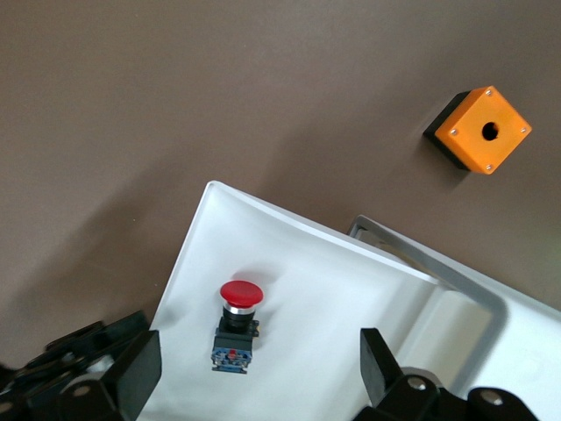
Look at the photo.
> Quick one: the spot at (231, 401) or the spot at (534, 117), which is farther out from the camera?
The spot at (534, 117), I'd say.
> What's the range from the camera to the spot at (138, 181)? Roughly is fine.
I'd say 43 centimetres.
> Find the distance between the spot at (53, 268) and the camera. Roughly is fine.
Somewhere near 45 centimetres.
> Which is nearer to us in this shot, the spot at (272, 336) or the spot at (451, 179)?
Going with the spot at (272, 336).
